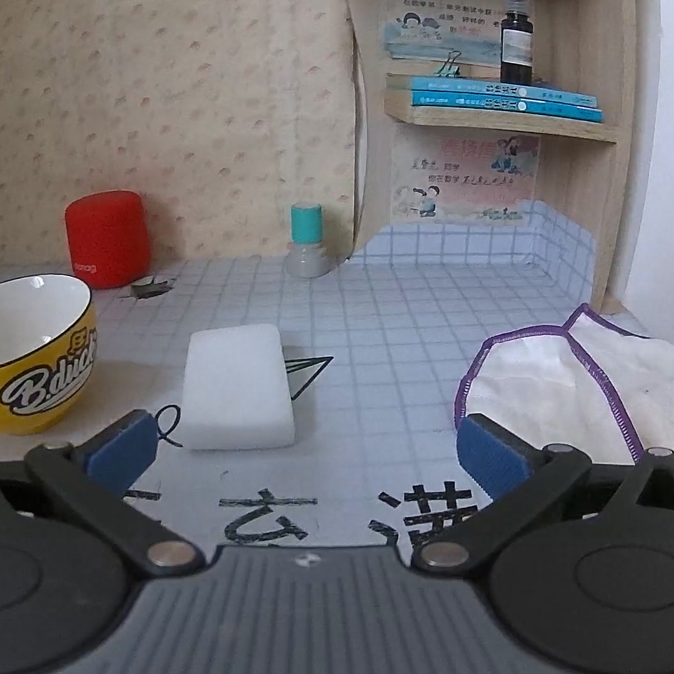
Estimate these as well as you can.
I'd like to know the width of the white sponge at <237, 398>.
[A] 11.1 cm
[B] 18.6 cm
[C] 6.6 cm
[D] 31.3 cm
C

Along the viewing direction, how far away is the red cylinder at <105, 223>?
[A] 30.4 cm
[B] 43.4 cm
B

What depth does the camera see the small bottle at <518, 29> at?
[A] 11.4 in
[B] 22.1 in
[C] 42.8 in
A

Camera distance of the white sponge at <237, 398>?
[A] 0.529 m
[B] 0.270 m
B

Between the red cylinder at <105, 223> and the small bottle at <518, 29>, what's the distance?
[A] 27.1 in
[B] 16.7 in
B

